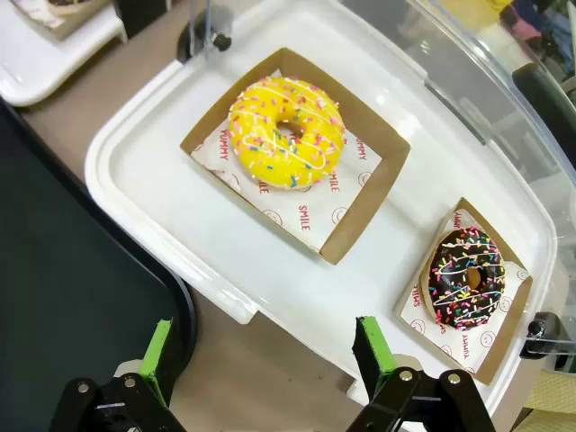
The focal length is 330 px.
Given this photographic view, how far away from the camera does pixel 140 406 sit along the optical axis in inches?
2.90

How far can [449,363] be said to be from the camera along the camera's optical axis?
0.885 ft

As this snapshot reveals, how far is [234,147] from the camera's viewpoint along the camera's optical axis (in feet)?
0.780

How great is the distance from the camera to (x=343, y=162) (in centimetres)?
27.6

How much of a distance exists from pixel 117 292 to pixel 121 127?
12.7 cm

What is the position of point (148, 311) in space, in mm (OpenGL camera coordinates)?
(-107, -68, -226)

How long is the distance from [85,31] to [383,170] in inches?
12.57

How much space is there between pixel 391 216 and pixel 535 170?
19.0cm

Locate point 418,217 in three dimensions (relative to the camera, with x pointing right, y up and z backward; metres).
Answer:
(0.120, 0.005, -0.287)

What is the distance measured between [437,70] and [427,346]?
0.272 m

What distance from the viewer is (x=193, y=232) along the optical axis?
0.784ft

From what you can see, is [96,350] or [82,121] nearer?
[96,350]

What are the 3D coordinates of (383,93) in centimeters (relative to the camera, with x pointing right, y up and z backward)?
(9.6, 13.1, -30.3)

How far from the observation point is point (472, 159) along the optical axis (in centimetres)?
31.7

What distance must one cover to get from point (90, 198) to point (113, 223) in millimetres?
29

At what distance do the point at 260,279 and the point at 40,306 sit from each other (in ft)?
0.612

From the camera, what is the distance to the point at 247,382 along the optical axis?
23.5cm

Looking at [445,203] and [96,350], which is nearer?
[96,350]

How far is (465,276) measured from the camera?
0.828 ft

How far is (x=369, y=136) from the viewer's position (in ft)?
0.915

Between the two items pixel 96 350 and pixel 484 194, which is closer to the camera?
pixel 96 350
